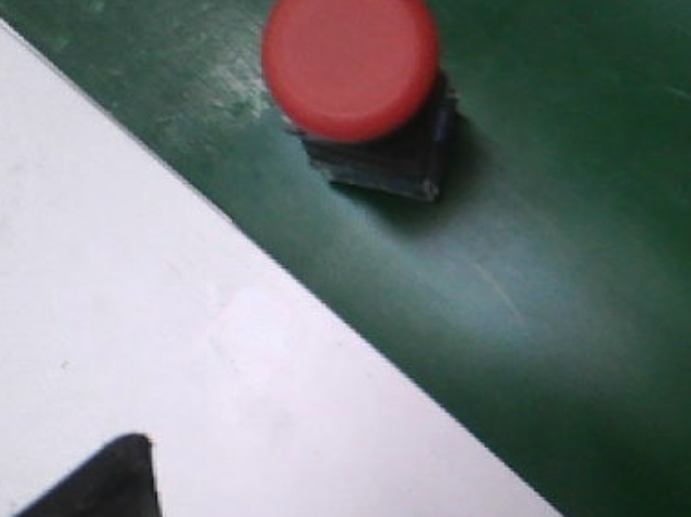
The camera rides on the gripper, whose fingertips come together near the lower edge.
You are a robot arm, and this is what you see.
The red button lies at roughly 19.6cm from the camera.
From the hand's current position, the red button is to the left.
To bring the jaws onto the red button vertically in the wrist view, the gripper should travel 4.4cm up.
